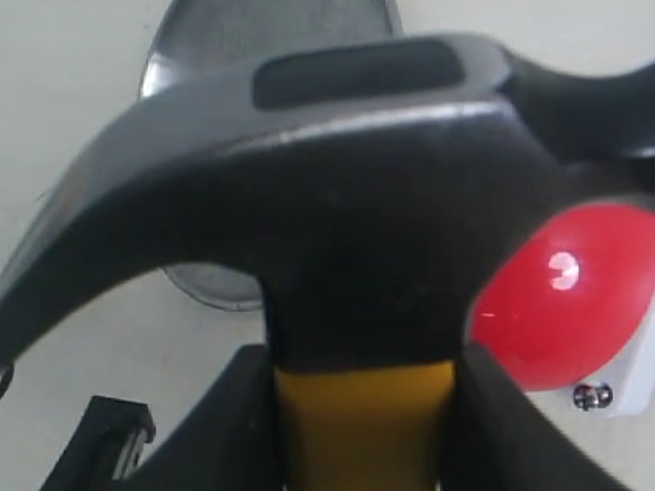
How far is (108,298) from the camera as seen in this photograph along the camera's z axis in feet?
1.64

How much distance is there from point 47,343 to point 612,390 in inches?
16.43

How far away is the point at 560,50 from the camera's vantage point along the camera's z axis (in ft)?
0.94

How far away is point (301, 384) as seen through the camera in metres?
0.10

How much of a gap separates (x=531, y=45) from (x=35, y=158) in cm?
41.6

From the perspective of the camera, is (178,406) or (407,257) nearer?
(407,257)

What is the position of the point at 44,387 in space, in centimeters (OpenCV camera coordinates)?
(-19.4, 9.6, 54.7)

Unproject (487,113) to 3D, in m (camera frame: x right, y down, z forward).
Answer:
(0.015, -0.013, 0.073)

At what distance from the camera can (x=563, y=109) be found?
78 millimetres

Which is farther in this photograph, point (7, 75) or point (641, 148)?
point (7, 75)

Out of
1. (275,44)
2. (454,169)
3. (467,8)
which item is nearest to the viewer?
(454,169)

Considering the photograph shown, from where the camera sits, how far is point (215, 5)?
1.386 feet

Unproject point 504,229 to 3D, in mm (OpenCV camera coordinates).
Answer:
(18, -2, 80)

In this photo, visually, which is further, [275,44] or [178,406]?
[178,406]

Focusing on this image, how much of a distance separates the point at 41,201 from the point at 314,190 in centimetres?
53.9

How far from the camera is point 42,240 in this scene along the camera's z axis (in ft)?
0.28

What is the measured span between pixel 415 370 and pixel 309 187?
3.2 cm

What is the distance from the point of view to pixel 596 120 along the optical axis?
7.8 centimetres

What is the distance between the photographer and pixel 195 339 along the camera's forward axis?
432mm

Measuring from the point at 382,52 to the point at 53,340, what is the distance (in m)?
0.51

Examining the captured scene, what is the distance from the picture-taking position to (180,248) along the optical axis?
0.08 m

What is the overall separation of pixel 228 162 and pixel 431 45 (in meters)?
0.03

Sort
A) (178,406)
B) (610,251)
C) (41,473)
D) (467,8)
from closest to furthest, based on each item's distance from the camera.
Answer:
(610,251) → (467,8) → (178,406) → (41,473)
